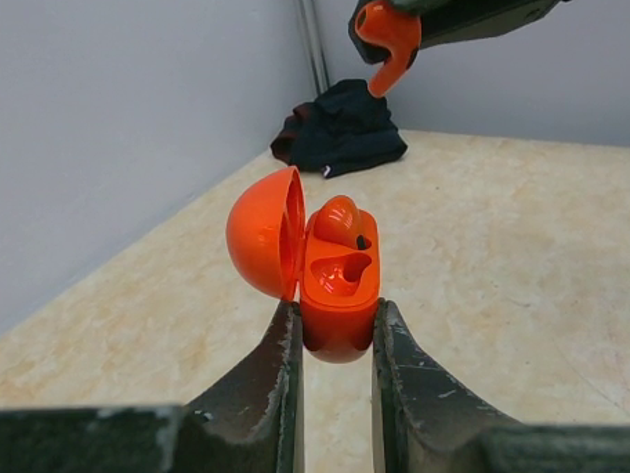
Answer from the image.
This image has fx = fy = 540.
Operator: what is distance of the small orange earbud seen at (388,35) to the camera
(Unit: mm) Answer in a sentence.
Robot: Looking through the camera, the small orange earbud seen at (388,35) is about 133 millimetres away.
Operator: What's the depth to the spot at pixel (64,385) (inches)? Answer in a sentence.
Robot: In this image, the depth of the spot at pixel (64,385) is roughly 21.4 inches.
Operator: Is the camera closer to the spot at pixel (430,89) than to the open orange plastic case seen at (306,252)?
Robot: No
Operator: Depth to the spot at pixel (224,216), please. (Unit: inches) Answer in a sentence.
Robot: From where the picture was taken, the spot at pixel (224,216) is about 30.5 inches away.
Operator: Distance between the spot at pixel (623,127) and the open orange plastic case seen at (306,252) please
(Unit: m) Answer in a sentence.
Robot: From the spot at pixel (623,127) to the open orange plastic case seen at (306,252) it is 0.759 metres.
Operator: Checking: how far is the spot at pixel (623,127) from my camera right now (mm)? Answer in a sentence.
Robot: In camera coordinates, the spot at pixel (623,127) has a depth of 739 millimetres.
